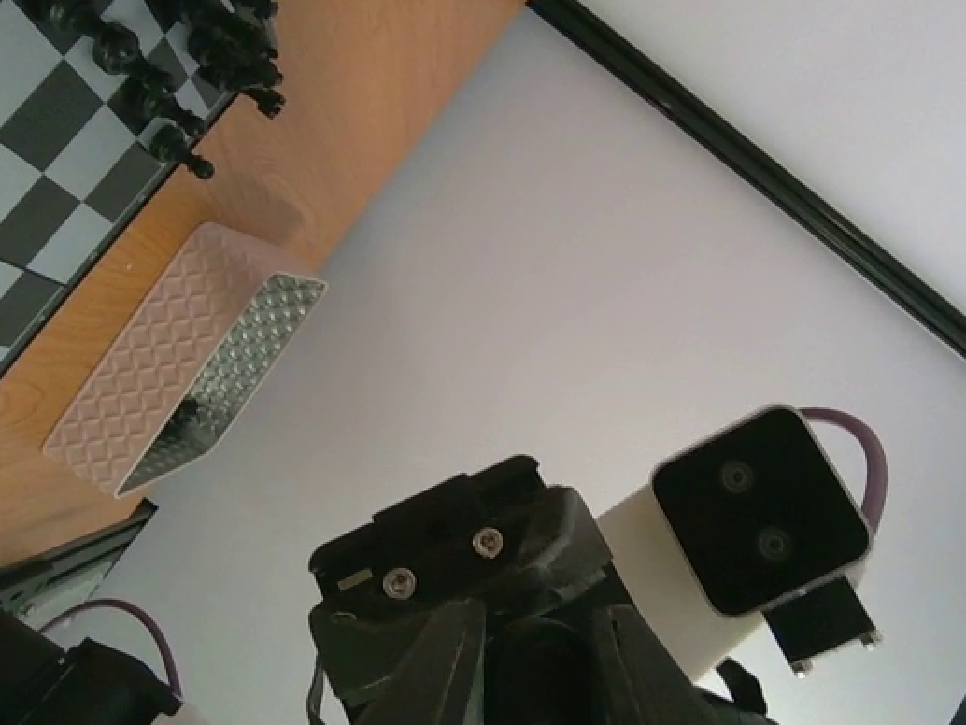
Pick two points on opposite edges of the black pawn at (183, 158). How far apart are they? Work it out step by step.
Actual size ≈ 2.5 cm
Endpoints: (156, 132), (203, 178)
Size in pixels = √((203 - 156)² + (178 - 132)²) = 66 px
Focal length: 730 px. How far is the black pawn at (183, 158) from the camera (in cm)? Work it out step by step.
Distance = focal length × actual size / size in pixels = 730 × 2.5 / 66 = 27.7 cm
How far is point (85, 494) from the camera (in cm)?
54.9
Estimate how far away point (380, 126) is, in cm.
61.4
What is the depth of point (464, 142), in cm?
84.0
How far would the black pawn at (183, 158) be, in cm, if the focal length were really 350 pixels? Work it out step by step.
Distance = focal length × actual size / size in pixels = 350 × 2.5 / 66 = 13.3 cm
